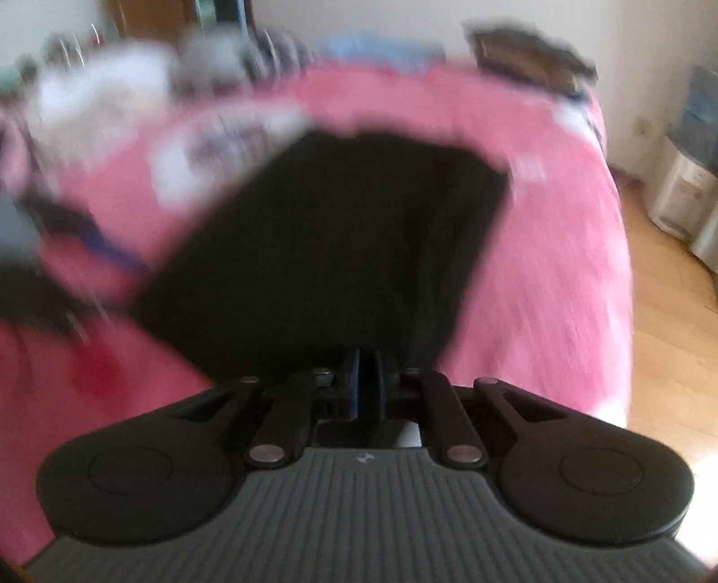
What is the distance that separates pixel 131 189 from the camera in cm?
36.8

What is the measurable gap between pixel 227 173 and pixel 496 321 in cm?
33.4

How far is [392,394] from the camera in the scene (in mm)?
89

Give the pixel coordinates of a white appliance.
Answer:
(681, 197)

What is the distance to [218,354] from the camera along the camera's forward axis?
20.0 cm

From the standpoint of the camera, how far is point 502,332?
0.197 meters

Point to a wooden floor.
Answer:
(664,336)

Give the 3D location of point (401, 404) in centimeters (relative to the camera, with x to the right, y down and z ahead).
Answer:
(1.0, 3.4, 8.6)

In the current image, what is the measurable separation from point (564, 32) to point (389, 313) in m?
1.532

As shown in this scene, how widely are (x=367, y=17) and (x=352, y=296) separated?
1717 millimetres

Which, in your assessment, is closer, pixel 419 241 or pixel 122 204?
pixel 419 241

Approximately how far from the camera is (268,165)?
1.128 ft

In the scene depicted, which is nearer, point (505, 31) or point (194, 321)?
point (194, 321)

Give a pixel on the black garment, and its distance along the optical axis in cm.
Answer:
(336, 246), 24.9 cm

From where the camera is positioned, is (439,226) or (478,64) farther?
(478,64)

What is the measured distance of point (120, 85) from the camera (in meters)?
0.441

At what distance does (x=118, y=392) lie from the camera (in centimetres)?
18.2

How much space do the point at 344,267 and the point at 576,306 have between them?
171 mm

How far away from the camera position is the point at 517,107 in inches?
18.41

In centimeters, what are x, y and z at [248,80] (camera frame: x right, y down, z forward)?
(-21.0, -36.4, 51.0)
